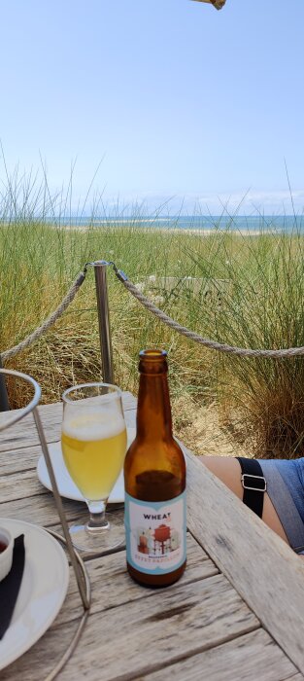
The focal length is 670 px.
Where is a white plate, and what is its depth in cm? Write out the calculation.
Location: (67, 479)
Edge pixels: (37, 471), (122, 478)
Apparent size = sqrt((122 - 37)**2 + (478 - 471)**2) = 85 px
True size ~ 10.7 cm
Distance from the camera = focal length * true size / apparent size = 670 * 10.7 / 85 = 84.3 cm
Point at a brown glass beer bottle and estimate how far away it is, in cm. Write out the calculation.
Location: (155, 483)
Edge pixels: (153, 350), (155, 586)
Apparent size = sqrt((155 - 153)**2 + (586 - 350)**2) = 236 px
True size ~ 23.1 cm
Distance from the camera = focal length * true size / apparent size = 670 * 23.1 / 236 = 65.6 cm
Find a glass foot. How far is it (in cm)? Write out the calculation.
Location: (98, 535)
Edge pixels: (71, 538), (124, 532)
Apparent size = sqrt((124 - 71)**2 + (538 - 532)**2) = 53 px
True size ~ 5.9 cm
Distance from the camera = focal length * true size / apparent size = 670 * 5.9 / 53 = 74.6 cm
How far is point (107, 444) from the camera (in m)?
0.69
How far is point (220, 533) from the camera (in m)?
0.76
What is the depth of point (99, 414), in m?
0.70
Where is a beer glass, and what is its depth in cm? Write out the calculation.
Location: (94, 458)
Edge pixels: (92, 384), (98, 552)
Apparent size = sqrt((98 - 92)**2 + (552 - 384)**2) = 168 px
True size ~ 17.3 cm
Distance from the camera = focal length * true size / apparent size = 670 * 17.3 / 168 = 69.0 cm
